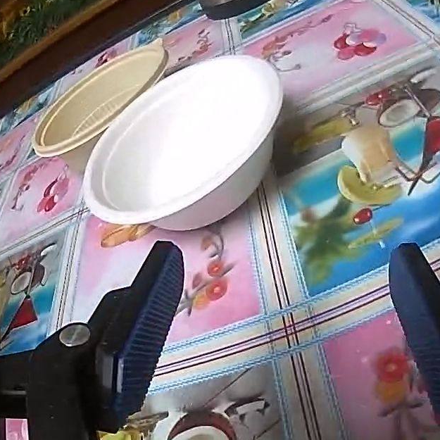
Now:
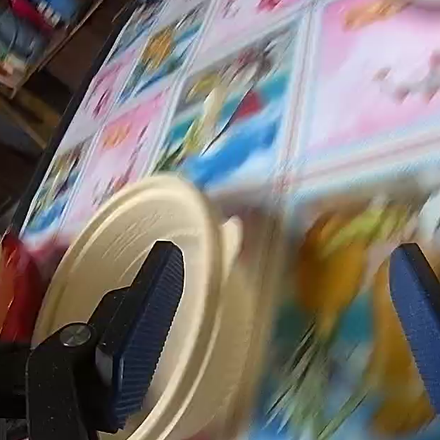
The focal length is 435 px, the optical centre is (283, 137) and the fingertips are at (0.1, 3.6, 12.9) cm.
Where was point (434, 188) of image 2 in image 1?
[162, 413]
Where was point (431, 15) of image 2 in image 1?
[171, 238]
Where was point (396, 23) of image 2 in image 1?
[142, 245]
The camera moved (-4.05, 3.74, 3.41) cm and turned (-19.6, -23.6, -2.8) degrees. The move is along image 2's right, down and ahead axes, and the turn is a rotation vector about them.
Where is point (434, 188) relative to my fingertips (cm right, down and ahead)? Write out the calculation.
Match in image 1: (162, 413)
Lens distortion: too large to triangulate
Estimated depth ≈ 15.8 cm
Right of the camera ≈ 5.8 cm
Down from the camera ≈ 1.9 cm
Offset = (right, down, depth) - fingertips = (5.8, 1.9, 15.8) - (0.1, 3.6, 12.9) = (5.7, -1.7, 2.9) cm
Would the fingertips close on that exact spot? no
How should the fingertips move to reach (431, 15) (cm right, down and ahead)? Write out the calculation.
Match in image 1: (171, 238)
Lens distortion: too large to triangulate
Estimated depth ≈ 21.5 cm
Right of the camera ≈ 7.9 cm
Down from the camera ≈ -6.5 cm
Offset = (right, down, depth) - fingertips = (7.9, -6.5, 21.5) - (0.1, 3.6, 12.9) = (7.8, -10.1, 8.6) cm
Would the fingertips close on that exact spot? no
